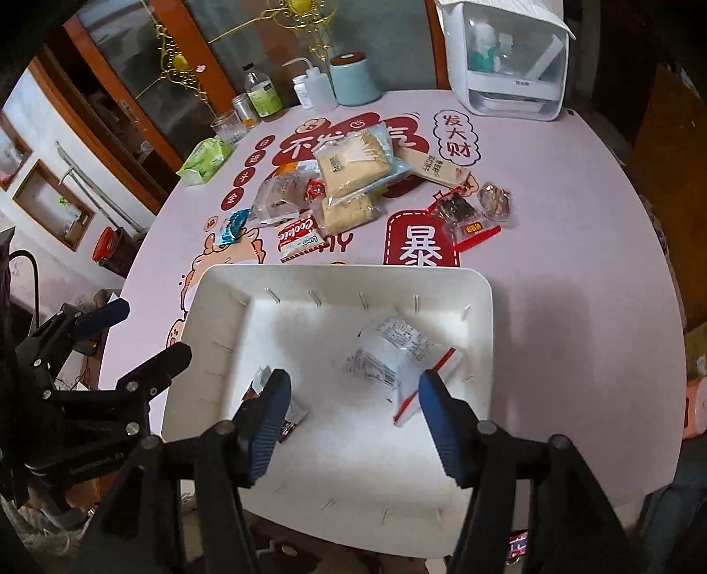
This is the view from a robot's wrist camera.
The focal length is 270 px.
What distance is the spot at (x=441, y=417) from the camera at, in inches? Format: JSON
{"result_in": 3.4}
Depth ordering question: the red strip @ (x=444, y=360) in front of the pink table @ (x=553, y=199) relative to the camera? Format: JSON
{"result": true}
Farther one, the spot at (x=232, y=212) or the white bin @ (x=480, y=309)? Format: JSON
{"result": "spot at (x=232, y=212)"}
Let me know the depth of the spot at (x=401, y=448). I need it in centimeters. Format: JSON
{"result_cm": 24.0}
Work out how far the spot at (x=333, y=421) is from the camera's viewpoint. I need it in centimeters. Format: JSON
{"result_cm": 26.8}
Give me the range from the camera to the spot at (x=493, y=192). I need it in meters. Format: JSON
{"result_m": 0.307}
